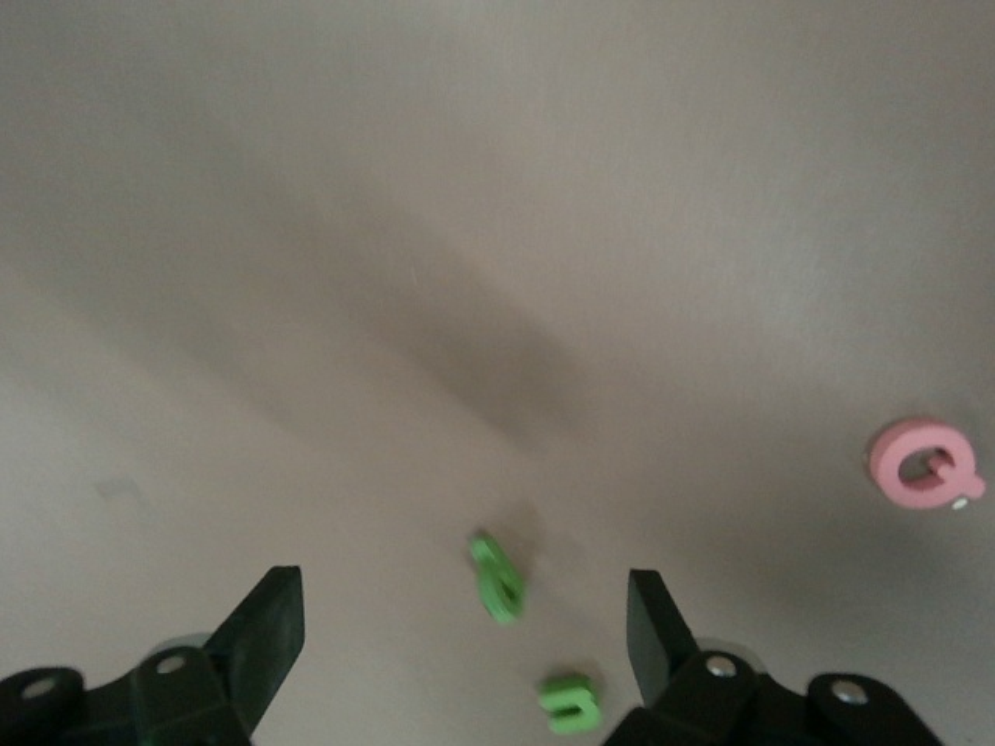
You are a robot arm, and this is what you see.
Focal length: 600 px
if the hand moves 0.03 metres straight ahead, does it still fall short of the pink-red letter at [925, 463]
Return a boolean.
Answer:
True
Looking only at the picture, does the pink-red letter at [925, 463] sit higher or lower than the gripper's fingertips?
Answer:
Higher.
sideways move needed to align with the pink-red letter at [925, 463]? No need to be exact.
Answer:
Right 17 centimetres.
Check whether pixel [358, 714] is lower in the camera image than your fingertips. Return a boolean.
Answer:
True.
